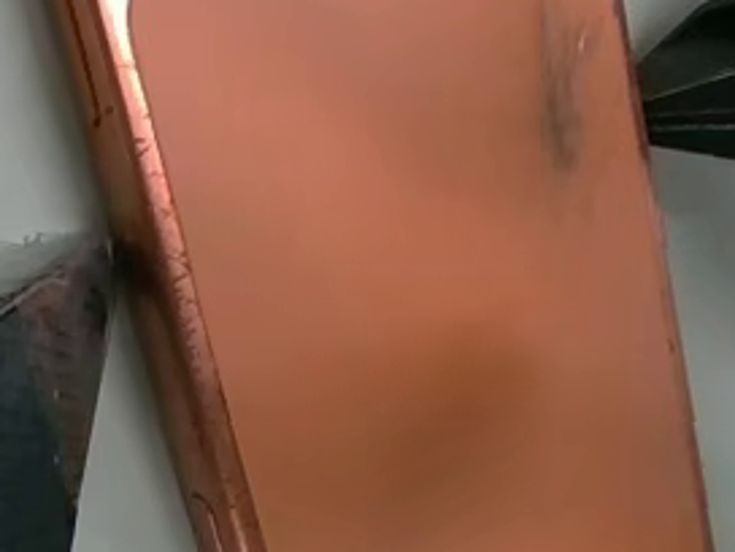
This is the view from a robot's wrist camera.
Relative to the camera, the spot at [501, 177] sits at a depth of 115 mm.
The real-world distance between the spot at [501, 177] and the spot at [352, 529] is approximately 40 mm.
The spot at [376, 93] lies at a distance from the spot at [452, 418] of about 35 mm.
